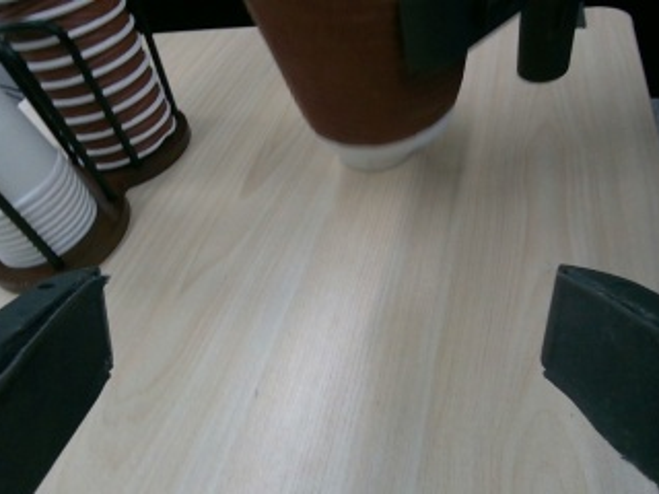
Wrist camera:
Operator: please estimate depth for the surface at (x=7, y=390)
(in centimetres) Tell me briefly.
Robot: That's 5.6 centimeters.
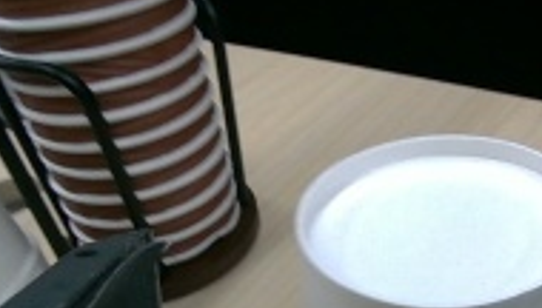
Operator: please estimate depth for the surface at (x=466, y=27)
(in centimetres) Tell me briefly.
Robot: That's 70.2 centimeters.
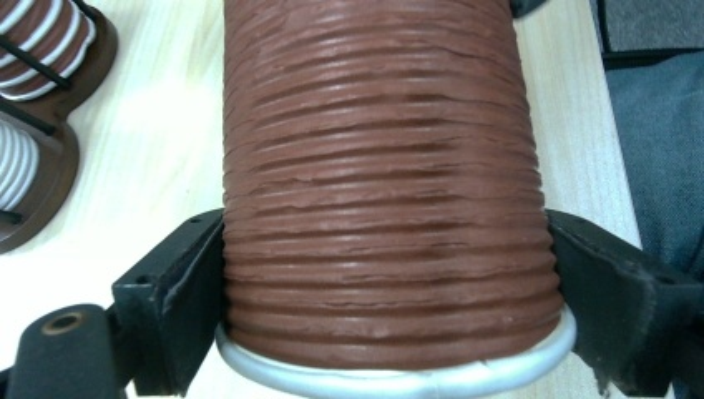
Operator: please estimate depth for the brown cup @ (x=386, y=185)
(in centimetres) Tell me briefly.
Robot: That's 5.9 centimeters.
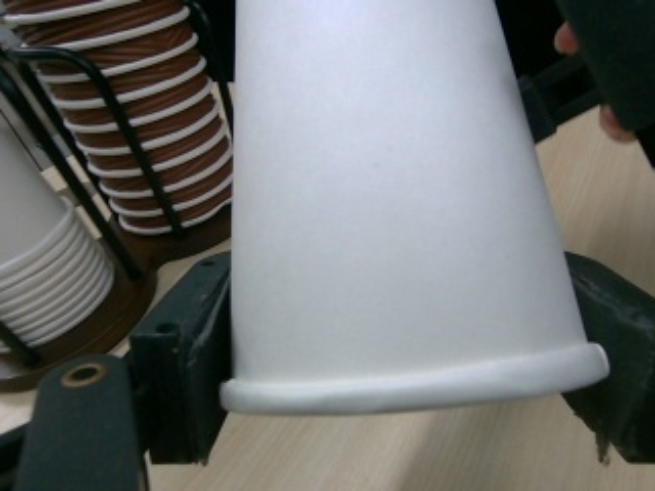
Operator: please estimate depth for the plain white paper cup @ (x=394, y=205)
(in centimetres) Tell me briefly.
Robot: That's 6.2 centimeters.
